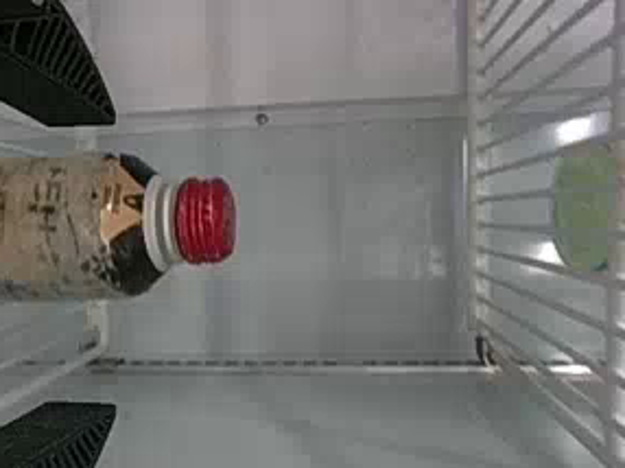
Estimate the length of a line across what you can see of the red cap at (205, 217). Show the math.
Physical span ≈ 3.5 cm
Edge pixels: (205, 180), (205, 263)
Span in pixels = 263 − 180 = 83 px
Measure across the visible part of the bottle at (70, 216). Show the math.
Physical span ≈ 5.8 cm
Edge pixels: (69, 158), (72, 298)
Span in pixels = √((72 − 69)² + (298 − 158)²) = 140 px
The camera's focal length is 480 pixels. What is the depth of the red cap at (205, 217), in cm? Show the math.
Distance from the camera = focal length × physical span / span in pixels = 480 × 3.5 / 83 = 20.2 cm
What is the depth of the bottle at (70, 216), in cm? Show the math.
Distance from the camera = focal length × physical span / span in pixels = 480 × 5.8 / 140 = 19.9 cm
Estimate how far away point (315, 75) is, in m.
0.34
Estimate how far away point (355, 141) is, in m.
0.35
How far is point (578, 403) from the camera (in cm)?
19.5
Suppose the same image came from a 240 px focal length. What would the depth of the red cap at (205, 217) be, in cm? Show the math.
Distance from the camera = focal length × physical span / span in pixels = 240 × 3.5 / 83 = 10.1 cm
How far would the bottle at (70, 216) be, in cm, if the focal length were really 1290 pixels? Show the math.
Distance from the camera = focal length × physical span / span in pixels = 1290 × 5.8 / 140 = 53.4 cm
